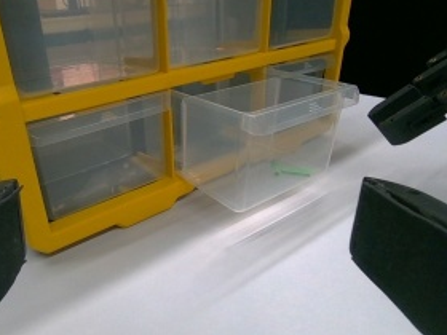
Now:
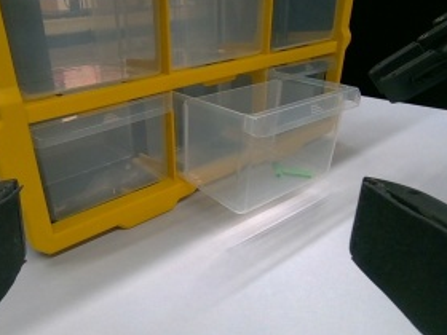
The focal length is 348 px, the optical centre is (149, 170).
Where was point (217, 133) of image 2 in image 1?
[216, 131]
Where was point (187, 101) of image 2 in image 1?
[185, 99]
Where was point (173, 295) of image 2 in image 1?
[171, 294]
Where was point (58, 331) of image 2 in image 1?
[56, 330]
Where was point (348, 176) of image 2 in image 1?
[347, 174]
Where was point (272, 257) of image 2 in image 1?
[270, 256]
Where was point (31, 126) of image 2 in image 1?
[28, 125]
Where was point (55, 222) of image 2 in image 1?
[53, 221]
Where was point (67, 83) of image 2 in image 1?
[65, 82]
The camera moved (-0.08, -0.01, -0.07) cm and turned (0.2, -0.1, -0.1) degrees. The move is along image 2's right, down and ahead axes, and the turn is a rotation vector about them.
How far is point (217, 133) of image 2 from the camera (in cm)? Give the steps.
Same point in image 1: (216, 131)
Lens distortion: small
Corrected for the turn = (216, 131) rotated by (-0.2, 0.1, 0.1) degrees = (217, 132)
Shift in y = 132 - 133 = -1 px, too small to triangulate
Estimated depth ≈ 25.6 cm
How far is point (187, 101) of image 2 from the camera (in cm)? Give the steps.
Same point in image 1: (185, 99)
Lens distortion: small
Corrected for the turn = (185, 99) rotated by (-0.2, 0.1, 0.1) degrees = (186, 100)
Shift in x = 186 - 187 = -1 px, too small to triangulate
Estimated depth ≈ 27.0 cm
